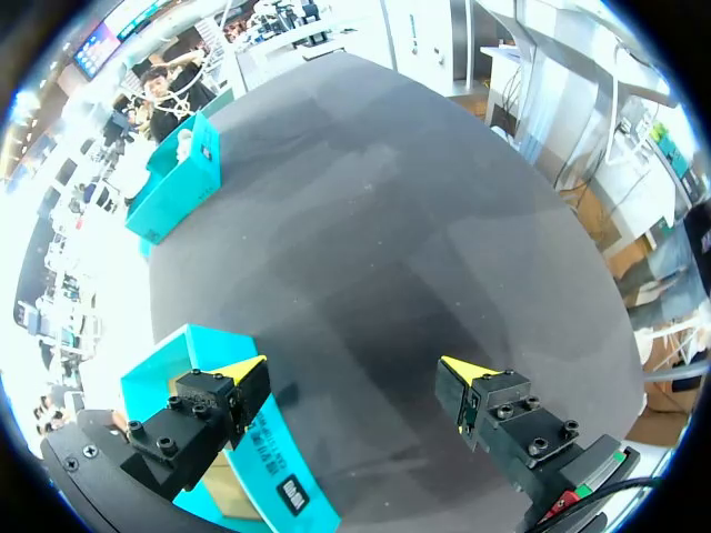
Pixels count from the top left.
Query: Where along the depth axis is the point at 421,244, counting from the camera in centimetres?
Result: ~35.2 cm.
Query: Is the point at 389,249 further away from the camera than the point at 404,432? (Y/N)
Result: Y.
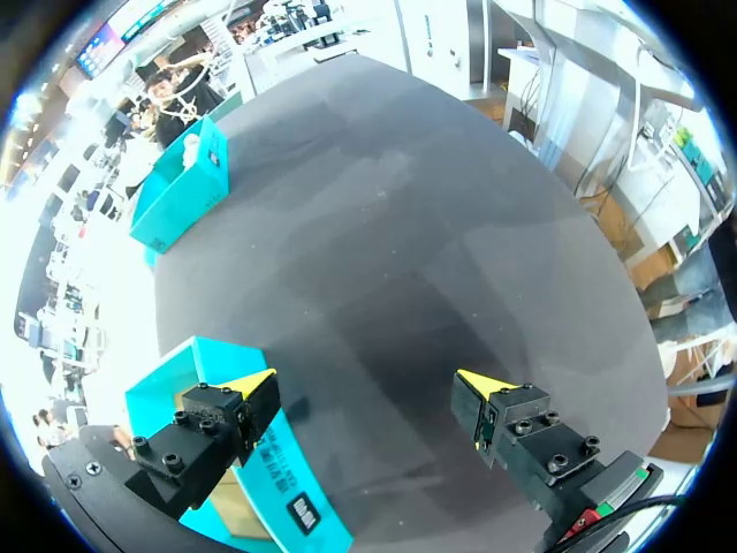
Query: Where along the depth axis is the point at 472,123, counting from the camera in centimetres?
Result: ~43.1 cm.
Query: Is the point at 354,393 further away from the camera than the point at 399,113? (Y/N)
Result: N.
